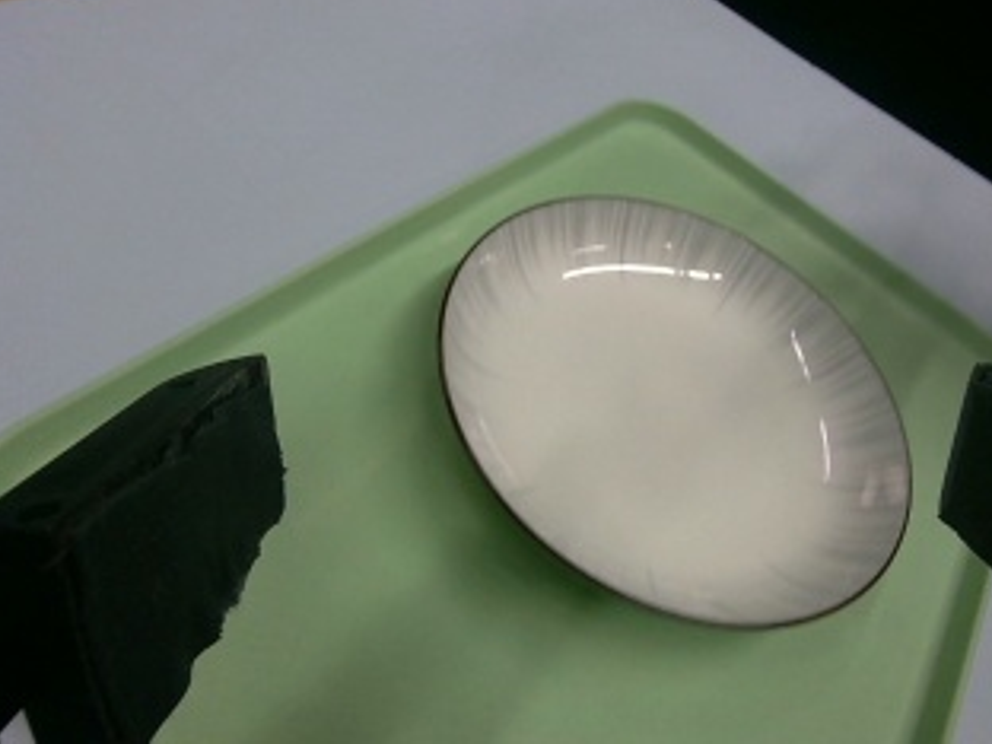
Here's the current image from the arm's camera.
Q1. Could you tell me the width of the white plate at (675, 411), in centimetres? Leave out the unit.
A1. 17.9

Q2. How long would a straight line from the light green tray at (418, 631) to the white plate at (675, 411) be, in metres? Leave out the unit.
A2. 0.130

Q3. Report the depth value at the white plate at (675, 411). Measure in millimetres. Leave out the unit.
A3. 276

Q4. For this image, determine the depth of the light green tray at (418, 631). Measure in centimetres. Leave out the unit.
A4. 20.1

